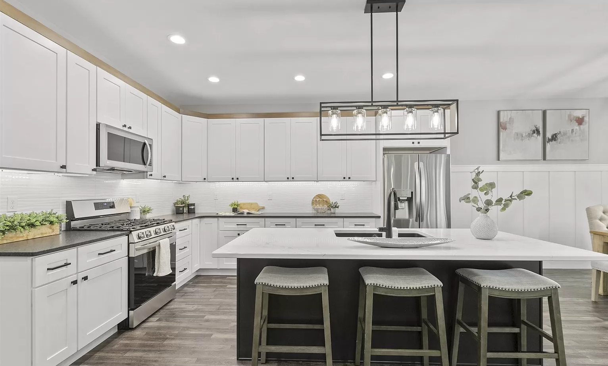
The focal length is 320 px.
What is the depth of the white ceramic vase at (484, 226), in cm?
245.7
